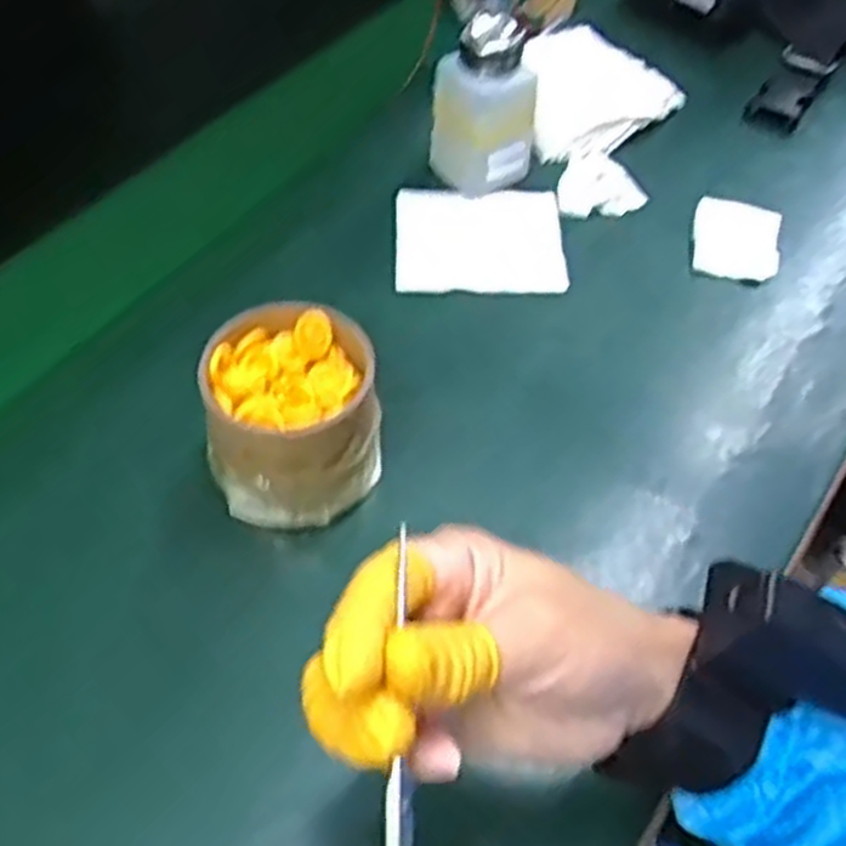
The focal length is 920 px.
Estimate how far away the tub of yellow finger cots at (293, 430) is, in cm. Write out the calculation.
Edge pixels: (290, 301), (290, 531)
Physical size: about 11.2 cm
Size in the image = 531 - 301 = 230 px
Depth = focal length * physical size / size in the image = 920 * 11.2 / 230 = 44.8 cm
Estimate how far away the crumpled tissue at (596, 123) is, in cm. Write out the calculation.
Edge pixels: (585, 23), (585, 218)
Physical size: about 13.7 cm
Size in the image = 218 - 23 = 195 px
Depth = focal length * physical size / size in the image = 920 * 13.7 / 195 = 64.6 cm
